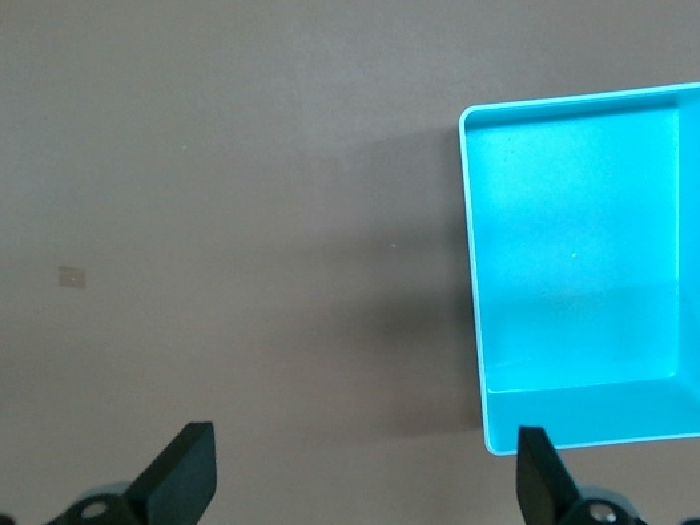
<question>Point the gripper at the turquoise bin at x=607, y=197: going by the camera picture, up or down?</question>
<answer>up</answer>
<question>I need to center on the turquoise bin. Shift left or right?</question>
<answer>right</answer>
<question>From the tips of the fingers, how far forward along the approach axis is the turquoise bin? A rough figure will do.</question>
<answer>375 millimetres</answer>
